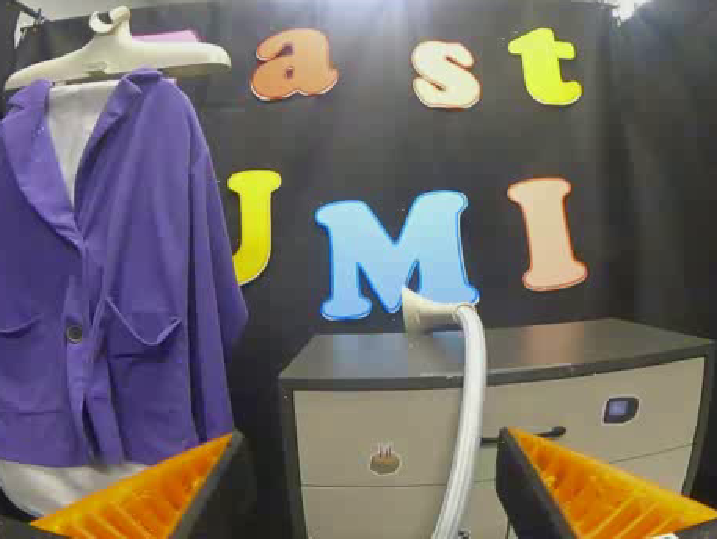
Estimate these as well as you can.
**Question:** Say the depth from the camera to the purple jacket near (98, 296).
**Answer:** 550 mm.

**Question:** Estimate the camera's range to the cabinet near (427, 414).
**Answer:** 540 mm.

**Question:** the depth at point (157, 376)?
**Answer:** 552 mm.

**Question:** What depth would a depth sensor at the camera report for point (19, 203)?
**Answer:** 565 mm.

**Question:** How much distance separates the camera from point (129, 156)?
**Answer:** 576 mm.

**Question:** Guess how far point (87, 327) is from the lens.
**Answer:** 539 mm.

